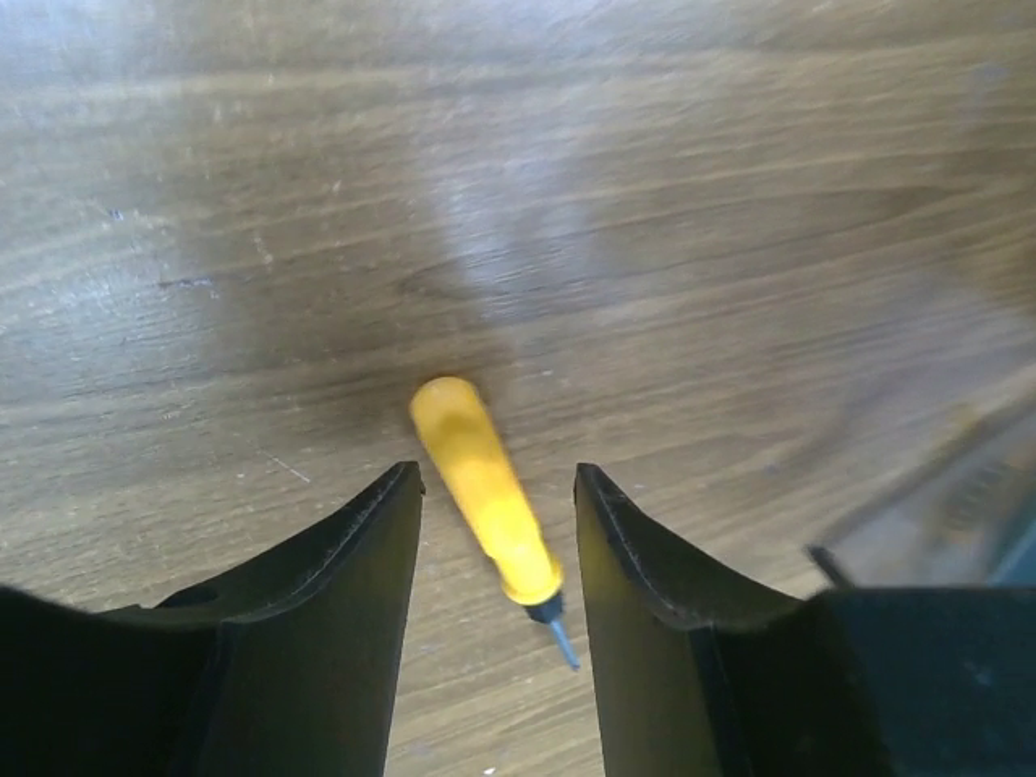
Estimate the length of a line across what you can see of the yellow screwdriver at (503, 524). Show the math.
True size ≈ 1.7 cm
Edge pixels: (476, 538), (531, 511)
Size in pixels = sqrt((531 - 476)^2 + (538 - 511)^2) = 61 px
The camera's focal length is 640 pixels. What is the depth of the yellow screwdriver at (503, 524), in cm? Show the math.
Distance from the camera = focal length * true size / size in pixels = 640 * 1.7 / 61 = 17.8 cm
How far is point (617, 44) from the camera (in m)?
0.12
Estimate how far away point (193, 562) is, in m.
0.16
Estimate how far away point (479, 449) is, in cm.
15.4
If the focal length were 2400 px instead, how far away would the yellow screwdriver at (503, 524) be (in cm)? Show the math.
Distance from the camera = focal length * true size / size in pixels = 2400 * 1.7 / 61 = 66.9 cm
